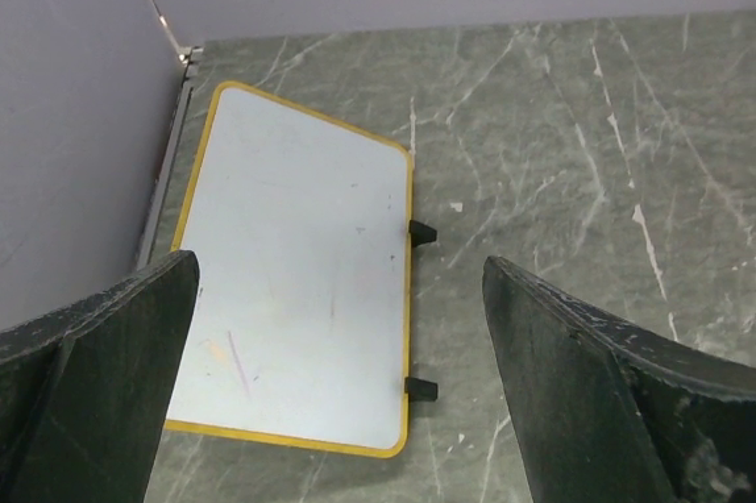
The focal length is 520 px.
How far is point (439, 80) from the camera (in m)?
0.625
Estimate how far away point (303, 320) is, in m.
0.410
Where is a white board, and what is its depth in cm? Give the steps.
Location: (297, 212)
Edges: (286, 443), (299, 106)
Span in the image = sqrt((299 - 286)^2 + (443 - 106)^2) = 337 px
Physical span ≈ 29.6 cm
Depth = focal length * physical span / span in the image = 520 * 29.6 / 337 = 45.7 cm
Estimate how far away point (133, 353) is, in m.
0.106
